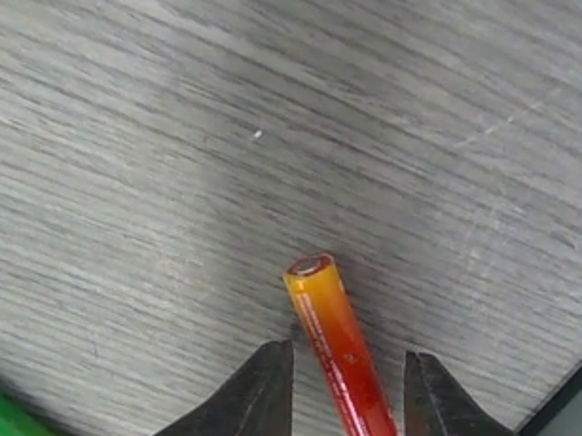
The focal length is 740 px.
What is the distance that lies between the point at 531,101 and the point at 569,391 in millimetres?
63

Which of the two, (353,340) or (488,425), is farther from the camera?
(353,340)

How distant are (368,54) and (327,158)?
2.1 cm

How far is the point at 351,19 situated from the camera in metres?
0.134

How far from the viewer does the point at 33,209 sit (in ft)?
0.482

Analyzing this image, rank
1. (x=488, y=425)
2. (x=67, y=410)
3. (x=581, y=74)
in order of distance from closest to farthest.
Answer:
(x=488, y=425), (x=581, y=74), (x=67, y=410)

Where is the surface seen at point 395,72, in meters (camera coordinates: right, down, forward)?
(0.019, -0.026, 0.137)

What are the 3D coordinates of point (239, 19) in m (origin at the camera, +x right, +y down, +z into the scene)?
(-0.009, -0.035, 0.135)

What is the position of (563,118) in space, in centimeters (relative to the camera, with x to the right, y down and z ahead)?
(5.2, -1.9, 13.8)

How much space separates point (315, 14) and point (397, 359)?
0.232 ft

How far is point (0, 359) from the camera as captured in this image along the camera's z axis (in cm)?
15.7

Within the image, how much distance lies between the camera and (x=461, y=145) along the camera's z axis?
0.140m

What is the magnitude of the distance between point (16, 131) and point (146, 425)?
0.216 feet

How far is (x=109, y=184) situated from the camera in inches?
5.70

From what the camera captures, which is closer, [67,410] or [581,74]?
[581,74]

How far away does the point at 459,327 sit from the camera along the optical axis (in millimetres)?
151

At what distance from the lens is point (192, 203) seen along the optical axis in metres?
0.145

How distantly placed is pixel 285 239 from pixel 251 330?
21 millimetres

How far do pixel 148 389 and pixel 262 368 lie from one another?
4.2 centimetres

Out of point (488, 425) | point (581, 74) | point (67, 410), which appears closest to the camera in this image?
point (488, 425)

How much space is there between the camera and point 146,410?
159 mm

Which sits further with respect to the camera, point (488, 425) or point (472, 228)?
point (472, 228)

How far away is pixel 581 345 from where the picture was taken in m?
0.151
